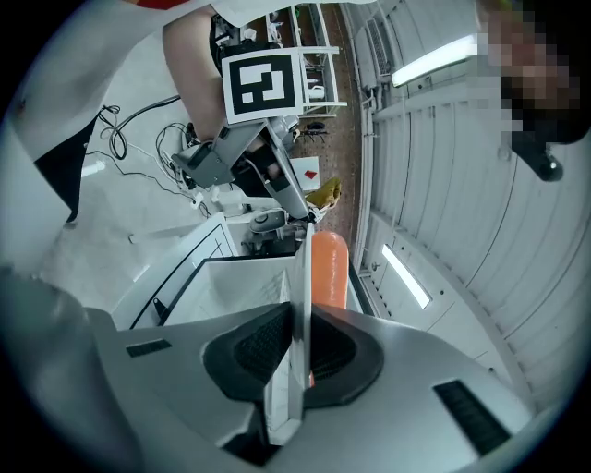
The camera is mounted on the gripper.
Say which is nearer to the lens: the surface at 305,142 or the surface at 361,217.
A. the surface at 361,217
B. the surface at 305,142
B.
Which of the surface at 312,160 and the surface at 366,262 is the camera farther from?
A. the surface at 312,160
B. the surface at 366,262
B.
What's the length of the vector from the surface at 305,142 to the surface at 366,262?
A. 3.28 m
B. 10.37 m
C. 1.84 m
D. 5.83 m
A.
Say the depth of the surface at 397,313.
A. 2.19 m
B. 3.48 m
A.
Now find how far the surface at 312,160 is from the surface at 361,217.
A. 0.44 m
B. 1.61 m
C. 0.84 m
B.
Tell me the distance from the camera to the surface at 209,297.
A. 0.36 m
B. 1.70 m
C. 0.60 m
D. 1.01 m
A.
